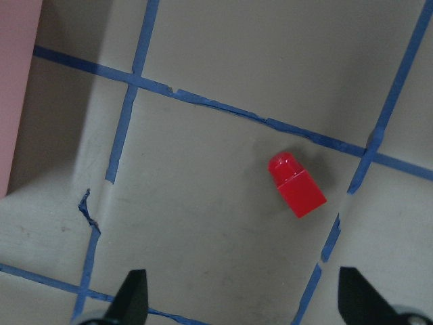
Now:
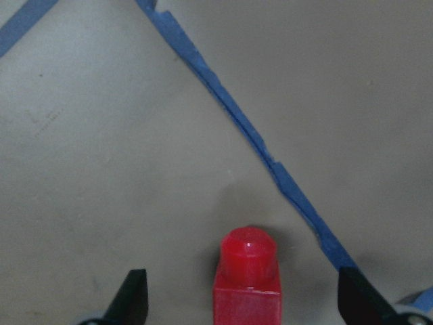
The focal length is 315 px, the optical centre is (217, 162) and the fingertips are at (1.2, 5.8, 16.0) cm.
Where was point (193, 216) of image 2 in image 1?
[248, 168]
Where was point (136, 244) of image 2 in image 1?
[232, 201]
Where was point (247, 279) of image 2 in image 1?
[288, 174]
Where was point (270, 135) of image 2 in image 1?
[255, 109]
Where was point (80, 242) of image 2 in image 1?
[205, 219]
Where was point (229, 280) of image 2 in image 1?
[280, 180]
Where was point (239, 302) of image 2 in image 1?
[291, 185]
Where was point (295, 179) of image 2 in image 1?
[280, 120]
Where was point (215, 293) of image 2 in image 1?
[279, 189]
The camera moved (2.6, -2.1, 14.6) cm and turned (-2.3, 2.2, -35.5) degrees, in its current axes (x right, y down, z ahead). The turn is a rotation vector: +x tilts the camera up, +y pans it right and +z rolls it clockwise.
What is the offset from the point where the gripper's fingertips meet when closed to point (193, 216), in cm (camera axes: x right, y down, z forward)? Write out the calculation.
Match in image 1: (248, 168)
Lens distortion: small
Corrected for the turn = (248, 168) rotated by (2.3, -2.2, 35.5) degrees = (231, 169)
Parallax in y = 169 - 216 = -47 px
Pixels from centre = 169 - 162 = 7 px
Depth = (focal length · move down - pixels from centre · move ahead) / parallax = (315 · (-2.1) - 7 · 14.6) / (-47) = (-661.5 - 102.2) / (-47) = -763.7 / (-47) = 16.2 cm
Right of the camera = (x - centre x) · depth / focal length = (193 - 217) · 16.2 / 315 = -1.2 cm
Down from the camera = (y - centre y) · depth / focal length = (216 - 162) · 16.2 / 315 = 2.8 cm
From the fingertips = (right, down, depth) - fingertips = (-1.2, 2.8, 16.2) - (1.2, 5.8, 16.0) = (-2.4, -3.0, 0.2) cm
Would closing now pinch that exact spot? no
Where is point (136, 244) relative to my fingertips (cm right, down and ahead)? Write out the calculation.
Match in image 1: (232, 201)
Lens distortion: small
Corrected for the turn = (232, 201) rotated by (2.3, -2.2, 35.5) degrees = (199, 187)
Parallax in x = 199 - 136 = 63 px
Pixels from centre = 199 - 217 = -18 px
Depth = (focal length · move right - pixels from centre · move ahead) / parallax = (315 · 2.6 - (-18) · 14.6) / 63 = (819 - (-262.8)) / 63 = 1081.8 / 63 = 17.2 cm
Right of the camera = (x - centre x) · depth / focal length = (136 - 217) · 17.2 / 315 = -4.4 cm
Down from the camera = (y - centre y) · depth / focal length = (244 - 162) · 17.2 / 315 = 4.5 cm
From the fingertips = (right, down, depth) - fingertips = (-4.4, 4.5, 17.2) - (1.2, 5.8, 16.0) = (-5.6, -1.3, 1.2) cm
Would closing now pinch that exact spot? no
